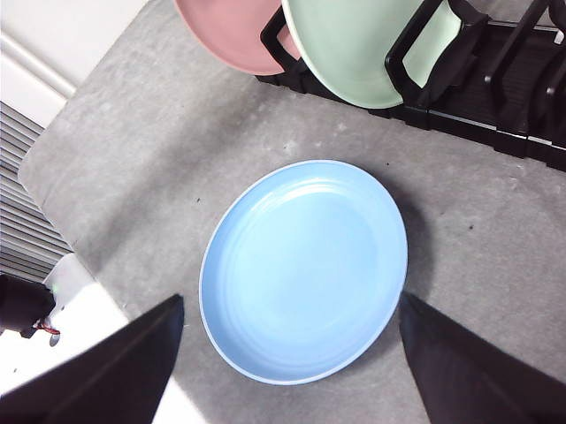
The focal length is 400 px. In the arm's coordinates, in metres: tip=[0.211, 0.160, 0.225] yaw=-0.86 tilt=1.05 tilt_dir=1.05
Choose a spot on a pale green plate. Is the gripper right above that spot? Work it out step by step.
Pale green plate: at (345, 37)
Spot straight below the gripper: (439, 400)
Error right in the picture: about -0.001 m
Error up in the picture: about 0.264 m
Picture right, in the arm's axes = (cos(yaw), sin(yaw)) = (cos(-0.86), sin(-0.86)) = (0.652, -0.758)
Picture up, in the arm's axes = (-sin(yaw), cos(yaw)) = (0.758, 0.652)
Move = error right * picture right + error up * picture up = -0.001 * (0.652, -0.758) + 0.264 * (0.758, 0.652) = (0.199, 0.173) m
Target = tip + move = (0.211, 0.160) + (0.199, 0.173) = (0.410, 0.333) m
Length of the move = sqrt(0.199^2 + 0.173^2) = 0.264 m
Lined up (within 0.02 m)? 0.264 >= 0.02, so no
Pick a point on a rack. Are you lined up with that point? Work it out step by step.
Rack: at (493, 92)
Spot straight below the gripper: (439, 400)
Error right in the picture: about 0.089 m
Error up in the picture: about 0.182 m
Picture right, in the arm's axes = (cos(yaw), sin(yaw)) = (cos(-0.86), sin(-0.86)) = (0.652, -0.758)
Picture up, in the arm's axes = (-sin(yaw), cos(yaw)) = (0.758, 0.652)
Move = error right * picture right + error up * picture up = 0.089 * (0.652, -0.758) + 0.182 * (0.758, 0.652) = (0.196, 0.051) m
Target = tip + move = (0.211, 0.160) + (0.196, 0.051) = (0.407, 0.211) m
Length of the move = sqrt(0.196^2 + 0.051^2) = 0.203 m
Lined up (within 0.02 m)? 0.203 >= 0.02, so no
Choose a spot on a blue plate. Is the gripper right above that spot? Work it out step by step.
Blue plate: at (303, 271)
Spot straight below the gripper: (439, 400)
Error right in the picture: about -0.093 m
Error up in the picture: about 0.108 m
Picture right, in the arm's axes = (cos(yaw), sin(yaw)) = (cos(-0.86), sin(-0.86)) = (0.652, -0.758)
Picture up, in the arm's axes = (-sin(yaw), cos(yaw)) = (0.758, 0.652)
Move = error right * picture right + error up * picture up = -0.093 * (0.652, -0.758) + 0.108 * (0.758, 0.652) = (0.021, 0.141) m
Target = tip + move = (0.211, 0.160) + (0.021, 0.141) = (0.232, 0.301) m
Length of the move = sqrt(0.021^2 + 0.141^2) = 0.143 m
Lined up (within 0.02 m)? 0.143 >= 0.02, so no
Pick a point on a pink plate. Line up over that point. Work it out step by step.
Pink plate: at (228, 26)
Spot straight below the gripper: (439, 400)
Error right in the picture: about -0.129 m
Error up in the picture: about 0.371 m
Picture right, in the arm's axes = (cos(yaw), sin(yaw)) = (cos(-0.86), sin(-0.86)) = (0.652, -0.758)
Picture up, in the arm's axes = (-sin(yaw), cos(yaw)) = (0.758, 0.652)
Move = error right * picture right + error up * picture up = -0.129 * (0.652, -0.758) + 0.371 * (0.758, 0.652) = (0.197, 0.340) m
Target = tip + move = (0.211, 0.160) + (0.197, 0.340) = (0.408, 0.500) m
Length of the move = sqrt(0.197^2 + 0.340^2) = 0.393 m
Lined up before the move (within 0.02 m)? 0.393 >= 0.02, so no
